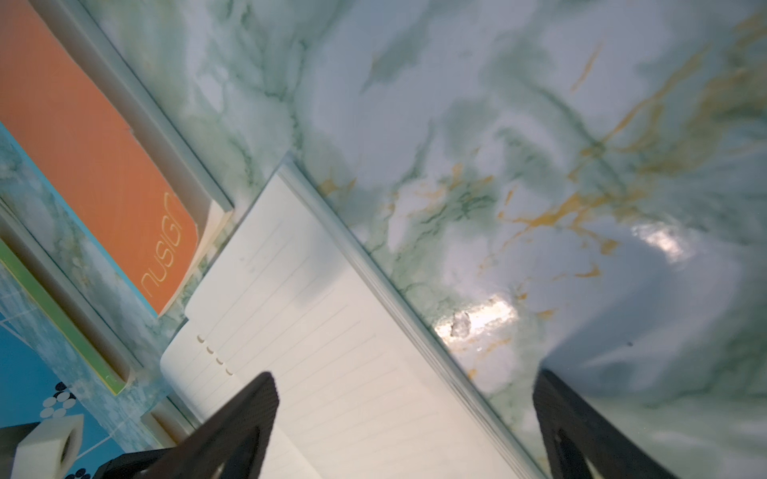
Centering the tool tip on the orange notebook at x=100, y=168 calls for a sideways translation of 16.9 centimeters left.
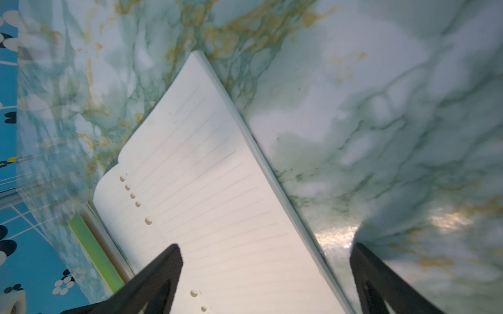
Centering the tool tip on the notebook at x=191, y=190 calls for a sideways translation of 5.5 centimeters left.
